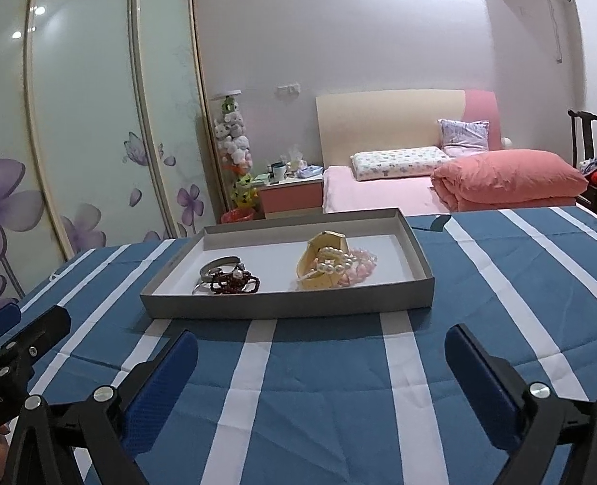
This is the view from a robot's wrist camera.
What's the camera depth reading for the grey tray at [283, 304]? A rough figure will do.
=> ~11 inches.
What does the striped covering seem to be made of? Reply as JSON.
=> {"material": "fabric"}
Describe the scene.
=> A shallow tray holding bracelets and beaded jewellery sits on a striped cloth, with two gripper jaws in the foreground. Behind it is a bedroom with a bed, a small bedside cabinet and a stack of plush toys. Tall panels decorated with flowers stand on the left.
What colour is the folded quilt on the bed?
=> The folded quilt is salmon pink.
